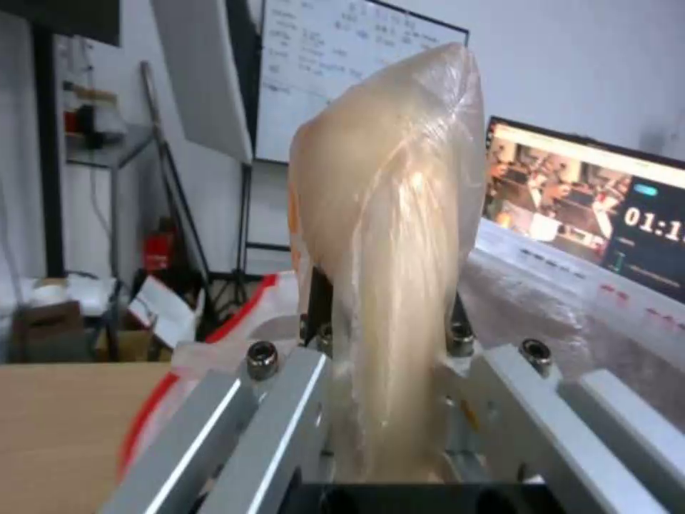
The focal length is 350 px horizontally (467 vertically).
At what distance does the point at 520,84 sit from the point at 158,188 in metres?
3.027

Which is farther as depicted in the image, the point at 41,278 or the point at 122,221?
the point at 122,221

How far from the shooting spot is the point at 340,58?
104.14 inches

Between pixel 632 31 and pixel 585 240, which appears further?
pixel 632 31

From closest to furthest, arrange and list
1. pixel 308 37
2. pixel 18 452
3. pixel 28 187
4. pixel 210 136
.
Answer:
1. pixel 18 452
2. pixel 28 187
3. pixel 210 136
4. pixel 308 37

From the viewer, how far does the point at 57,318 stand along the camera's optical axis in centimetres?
87.3

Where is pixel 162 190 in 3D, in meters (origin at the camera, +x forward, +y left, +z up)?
(2.616, 1.370, 0.386)

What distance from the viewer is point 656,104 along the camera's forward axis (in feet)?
11.000

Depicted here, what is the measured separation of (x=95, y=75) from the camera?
2268mm

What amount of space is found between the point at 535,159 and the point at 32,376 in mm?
1294

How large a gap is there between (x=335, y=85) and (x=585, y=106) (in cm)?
235.3

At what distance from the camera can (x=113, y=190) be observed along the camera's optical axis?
154.6 cm

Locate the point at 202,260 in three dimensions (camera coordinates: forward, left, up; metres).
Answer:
(2.788, 1.137, -0.012)

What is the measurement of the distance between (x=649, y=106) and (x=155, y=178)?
14.475ft

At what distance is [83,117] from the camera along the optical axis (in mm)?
1557

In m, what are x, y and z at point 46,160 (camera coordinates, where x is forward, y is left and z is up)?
(1.069, 0.920, 0.227)

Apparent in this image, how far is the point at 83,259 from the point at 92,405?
1278 mm

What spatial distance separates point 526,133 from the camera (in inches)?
44.38

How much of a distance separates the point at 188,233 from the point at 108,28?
1794mm

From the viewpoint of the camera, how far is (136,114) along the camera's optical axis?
2411 millimetres

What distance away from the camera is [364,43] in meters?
2.673

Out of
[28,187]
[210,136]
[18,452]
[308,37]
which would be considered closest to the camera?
[18,452]

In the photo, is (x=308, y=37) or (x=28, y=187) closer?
(x=28, y=187)
